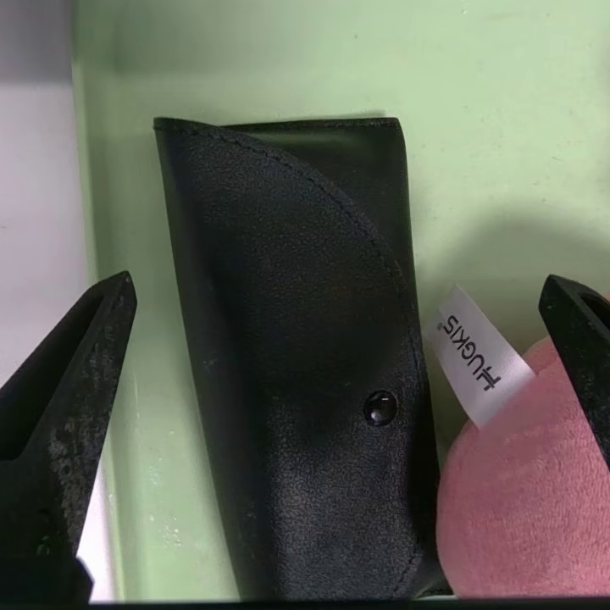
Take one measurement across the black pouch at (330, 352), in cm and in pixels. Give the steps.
Actual span ≈ 6.4 cm
Edge pixels: (193, 367), (420, 343)
Apparent span = √((420 - 193)² + (367 - 343)²) = 228 px
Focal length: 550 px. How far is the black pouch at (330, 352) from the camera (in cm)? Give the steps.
Depth = focal length · actual span / apparent span = 550 · 6.4 / 228 = 15.4 cm
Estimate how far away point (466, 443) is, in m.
0.145
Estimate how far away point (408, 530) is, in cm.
15.6
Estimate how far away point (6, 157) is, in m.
0.177
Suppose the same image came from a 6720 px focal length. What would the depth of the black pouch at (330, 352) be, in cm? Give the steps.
Depth = focal length · actual span / apparent span = 6720 · 6.4 / 228 = 188.6 cm
